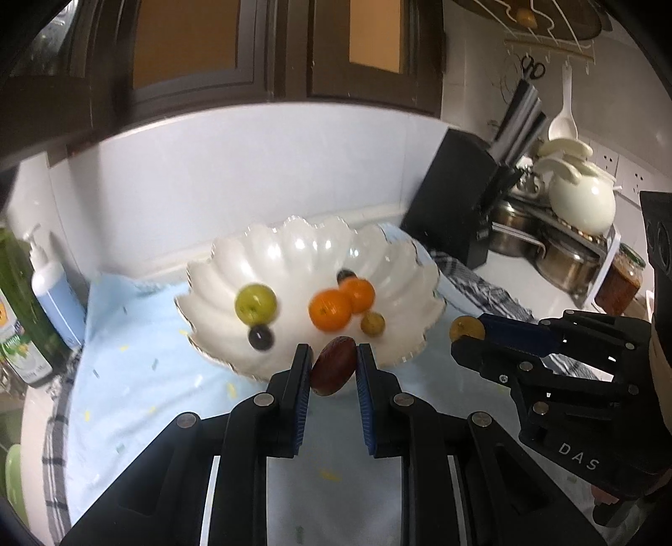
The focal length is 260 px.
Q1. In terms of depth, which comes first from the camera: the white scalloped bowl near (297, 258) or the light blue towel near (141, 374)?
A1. The nearer one is the light blue towel.

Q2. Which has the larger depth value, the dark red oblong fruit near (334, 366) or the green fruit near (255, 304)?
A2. Probably the green fruit.

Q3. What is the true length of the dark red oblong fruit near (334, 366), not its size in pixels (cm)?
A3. It's about 3.1cm long.

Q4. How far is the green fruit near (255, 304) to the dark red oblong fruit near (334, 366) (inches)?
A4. Approximately 6.7in.

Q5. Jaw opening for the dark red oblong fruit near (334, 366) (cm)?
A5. Maybe 1.8cm.

